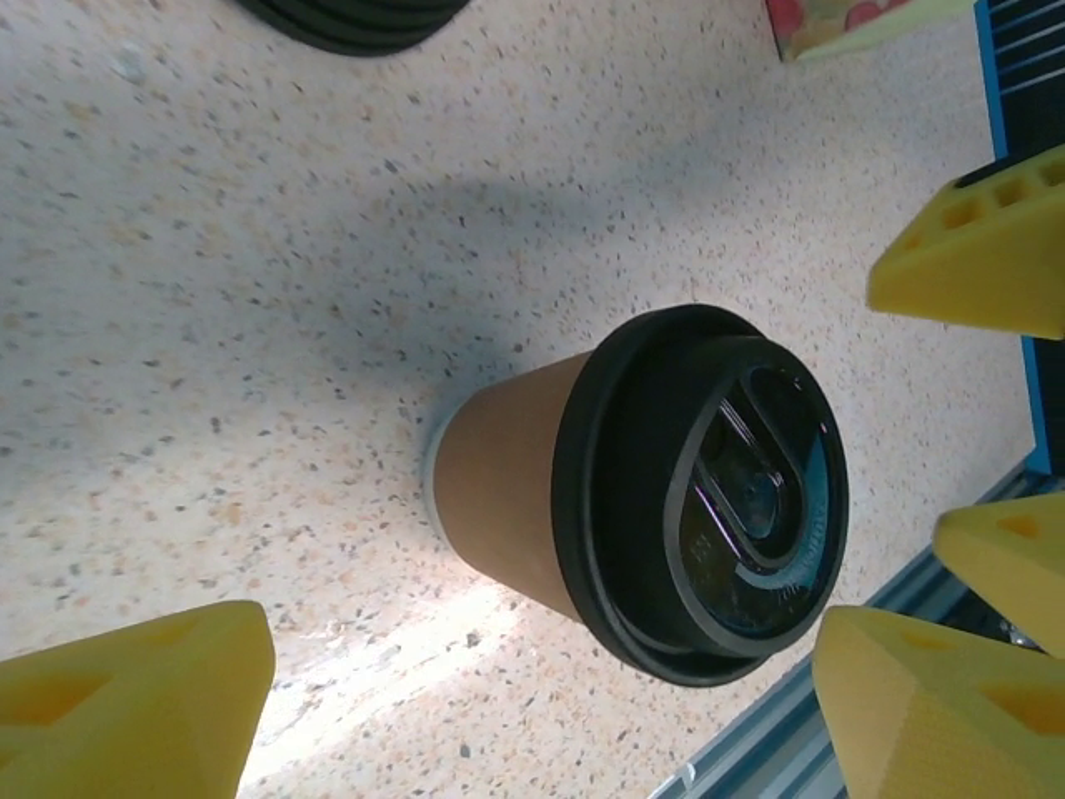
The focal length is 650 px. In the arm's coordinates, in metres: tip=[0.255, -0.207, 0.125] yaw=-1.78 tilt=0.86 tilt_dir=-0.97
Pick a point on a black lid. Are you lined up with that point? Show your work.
Black lid: at (701, 475)
Where the gripper would land if lowered straight down: (290, 552)
Gap right in the picture ≈ 0.048 m
Gap up in the picture ≈ 0.023 m
Picture right, in the arm's axes = (cos(yaw), sin(yaw)) = (cos(-1.78), sin(-1.78)) = (-0.208, -0.978)
Picture up, in the arm's axes = (-sin(yaw), cos(yaw)) = (0.978, -0.208)
Move = gap right × picture right + gap up × picture up = 0.048 × (-0.208, -0.978) + 0.023 × (0.978, -0.208) = (0.013, -0.052) m
Target = tip + move = (0.255, -0.207) + (0.013, -0.052) = (0.268, -0.259) m
Distance to move = √(0.013² + (-0.052)²) = 0.054 m
Lined up (within 0.02 m)? 0.054 ≥ 0.02, so no
